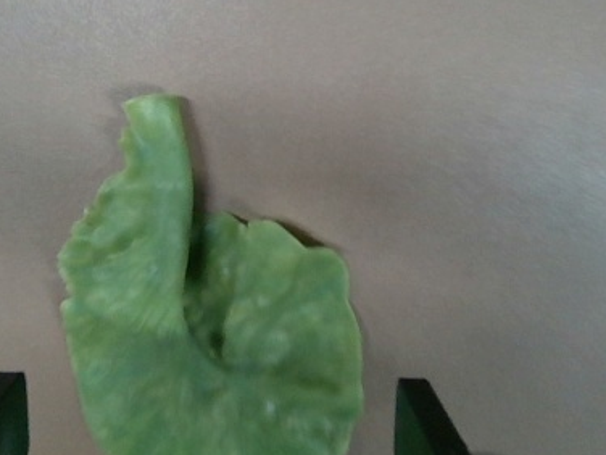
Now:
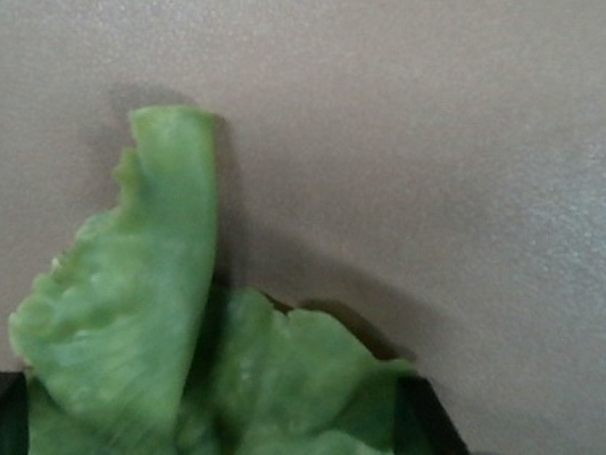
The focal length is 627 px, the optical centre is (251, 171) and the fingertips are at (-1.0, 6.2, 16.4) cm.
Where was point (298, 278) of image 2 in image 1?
[252, 198]
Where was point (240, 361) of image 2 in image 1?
[220, 261]
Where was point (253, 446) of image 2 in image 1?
[236, 316]
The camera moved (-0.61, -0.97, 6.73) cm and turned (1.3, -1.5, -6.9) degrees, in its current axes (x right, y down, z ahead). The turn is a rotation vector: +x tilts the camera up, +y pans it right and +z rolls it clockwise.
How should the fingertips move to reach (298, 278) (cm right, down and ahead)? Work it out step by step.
Same point in image 1: (252, 198)
Lens distortion: small
Corrected for the turn = (252, 198) rotated by (-1.3, 1.5, 6.9) degrees = (264, 213)
Disparity in y = 213 - 278 = -65 px
Pixels from centre = 213 - 171 = 42 px
Depth = (focal length · move down - pixels from centre · move ahead) / disparity = (627 · (-0.97) - 42 · 6.73) / (-65) = (-608.19 - 282.66) / (-65) = -890.85 / (-65) = 13.7 cm
Right of the camera = (x - centre x) · depth / focal length = (298 - 251) · 13.7 / 627 = 1.0 cm
Down from the camera = (y - centre y) · depth / focal length = (278 - 171) · 13.7 / 627 = 2.3 cm
From the fingertips = (right, down, depth) - fingertips = (1.0, 2.3, 13.7) - (-1.0, 6.2, 16.4) = (2.0, -3.9, -2.7) cm
Is that point where the fingertips would close? no
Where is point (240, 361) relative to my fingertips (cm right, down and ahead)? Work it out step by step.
Same point in image 1: (220, 261)
Lens distortion: small
Corrected for the turn = (220, 261) rotated by (-1.3, 1.5, 6.9) degrees = (225, 272)
Disparity in y = 272 - 361 = -89 px
Pixels from centre = 272 - 171 = 101 px
Depth = (focal length · move down - pixels from centre · move ahead) / disparity = (627 · (-0.97) - 101 · 6.73) / (-89) = (-608.19 - 679.73) / (-89) = -1287.92 / (-89) = 14.5 cm
Right of the camera = (x - centre x) · depth / focal length = (240 - 251) · 14.5 / 627 = -0.3 cm
Down from the camera = (y - centre y) · depth / focal length = (361 - 171) · 14.5 / 627 = 4.4 cm
From the fingertips = (right, down, depth) - fingertips = (-0.3, 4.4, 14.5) - (-1.0, 6.2, 16.4) = (0.7, -1.8, -1.9) cm
Is that point where the fingertips would close? no
